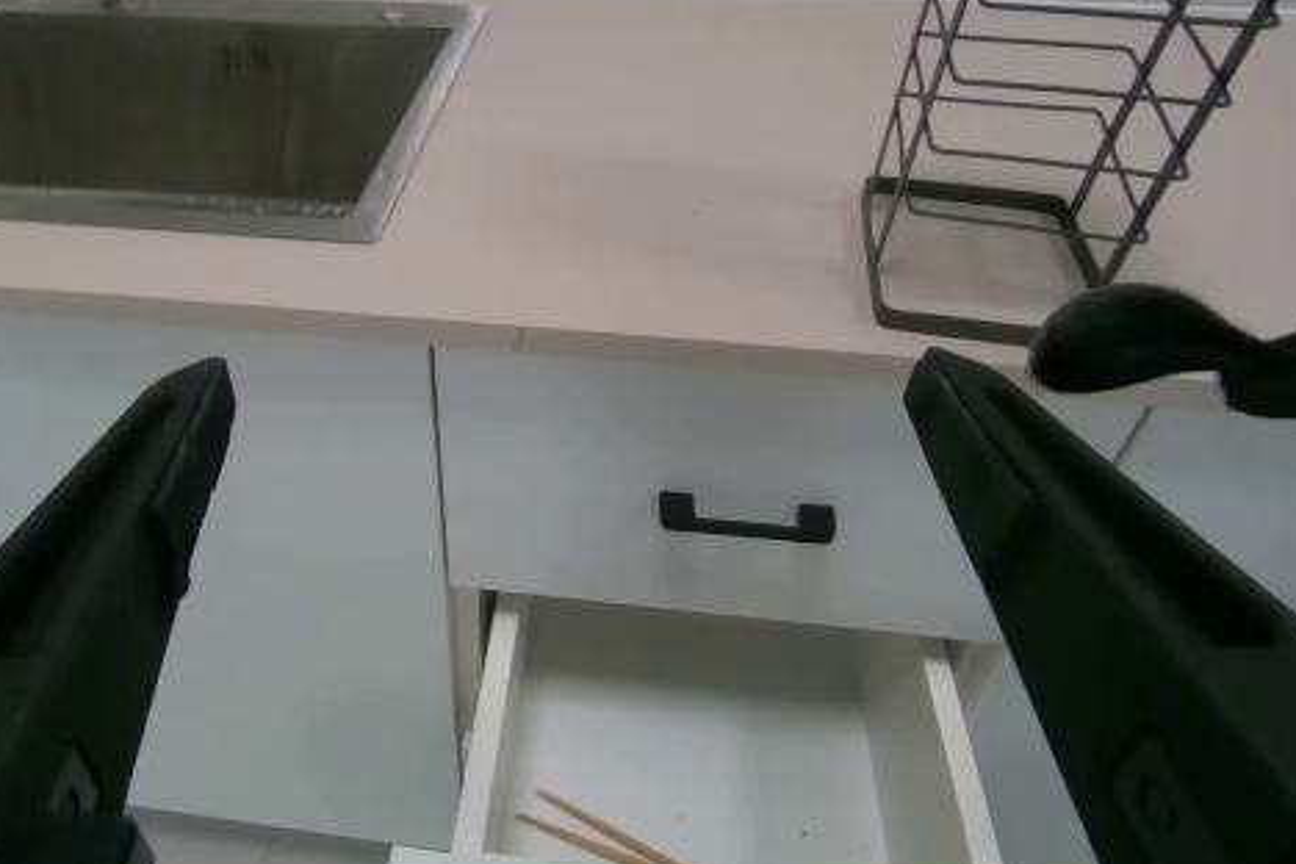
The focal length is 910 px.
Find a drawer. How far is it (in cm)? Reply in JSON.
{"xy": [757, 738], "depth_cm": 71.5}
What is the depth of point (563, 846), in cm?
64.9
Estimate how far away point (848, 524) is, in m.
0.532
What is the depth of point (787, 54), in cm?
73.6
